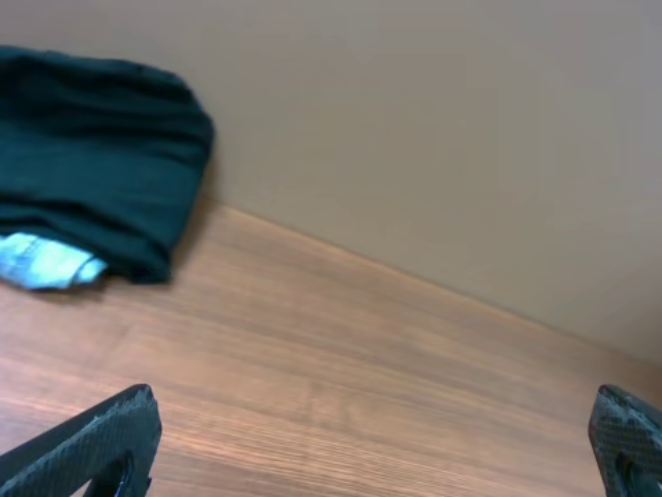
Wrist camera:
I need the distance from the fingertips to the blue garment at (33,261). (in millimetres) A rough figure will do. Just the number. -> 374
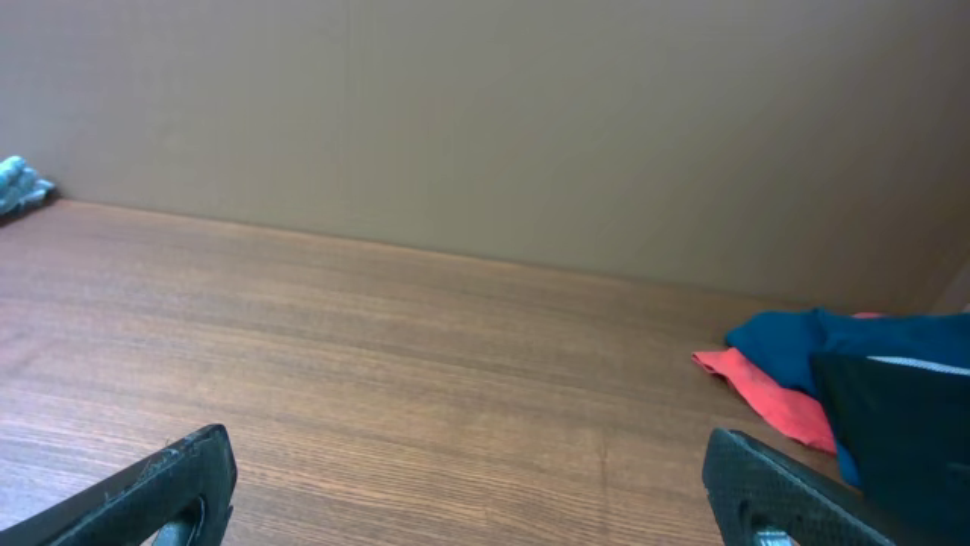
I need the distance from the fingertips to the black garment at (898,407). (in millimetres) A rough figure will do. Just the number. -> 411
